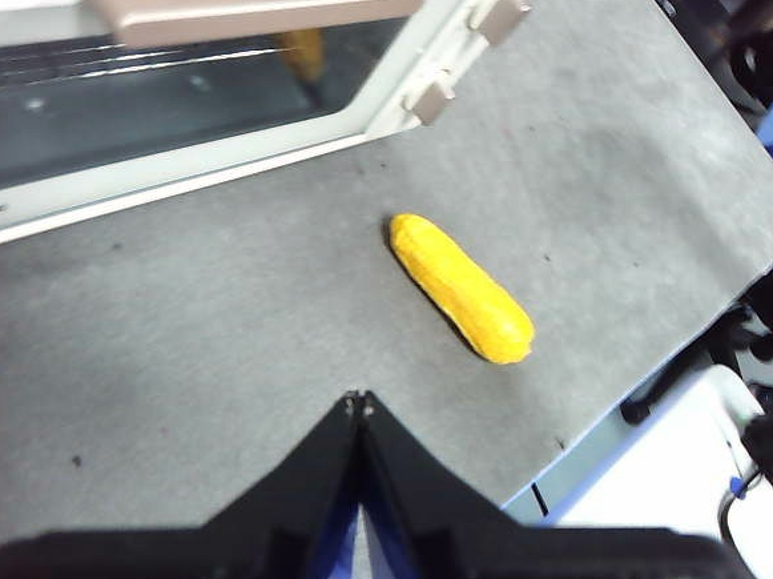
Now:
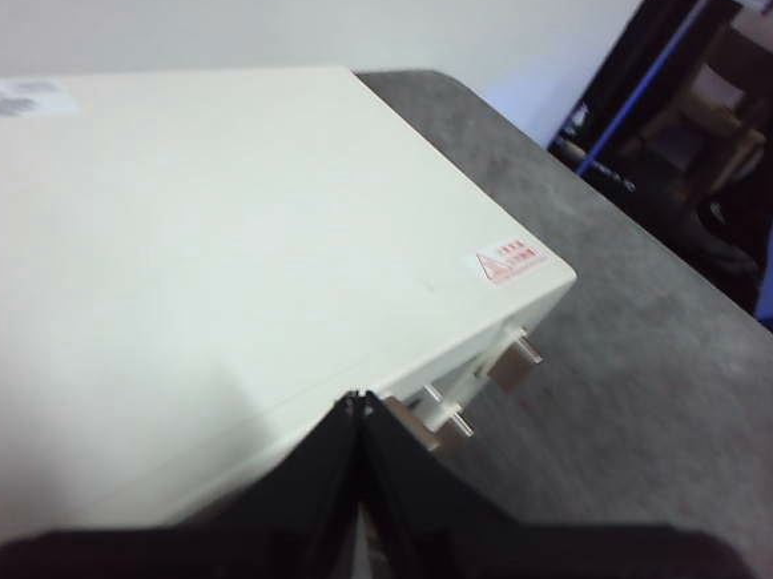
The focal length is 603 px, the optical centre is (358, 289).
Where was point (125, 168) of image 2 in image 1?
out of view
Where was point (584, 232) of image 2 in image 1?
[607, 3]
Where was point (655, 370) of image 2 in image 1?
[635, 137]
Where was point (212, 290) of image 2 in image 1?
out of view
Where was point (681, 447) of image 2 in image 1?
[638, 201]
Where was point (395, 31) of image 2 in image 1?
out of view
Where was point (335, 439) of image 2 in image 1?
on the gripper
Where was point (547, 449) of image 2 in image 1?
[517, 170]
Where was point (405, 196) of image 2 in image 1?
out of view
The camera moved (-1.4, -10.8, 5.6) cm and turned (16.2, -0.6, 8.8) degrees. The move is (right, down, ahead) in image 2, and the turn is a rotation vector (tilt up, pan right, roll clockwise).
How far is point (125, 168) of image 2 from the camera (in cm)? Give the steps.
Match in image 1: out of view, so can't triangulate
Depth ≈ 26.1 cm
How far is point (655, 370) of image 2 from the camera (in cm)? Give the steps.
Match in image 1: (635, 137)
Lens distortion: small
With the camera's turn undone = (635, 137) rotated by (-16.2, 0.6, -8.8) degrees = (619, 270)
Disparity in y = 270 - 370 = -100 px
Pixels from centre = 270 - 289 = -19 px
Depth = (focal length × move down - pixels from centre × move ahead) / disparity = (603 × (-10.8) - (-19) × 5.6) / (-100) = (-6512.4 - (-106.4)) / (-100) = -6406 / (-100) = 64.1 cm
